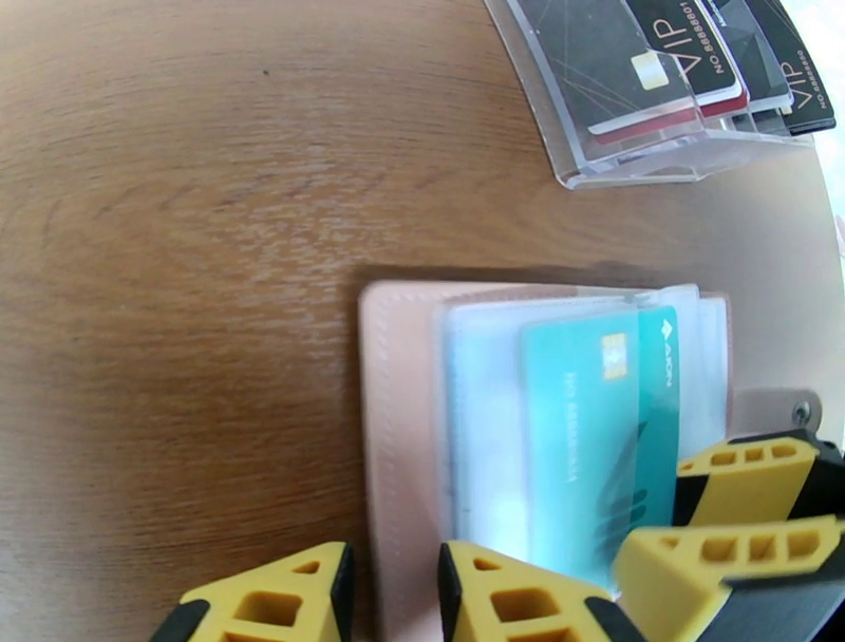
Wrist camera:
Which of the teal credit card at pixel <600, 375> and the black card at pixel <676, 27> sits nearer to my fingertips?
A: the black card
B: the teal credit card
B
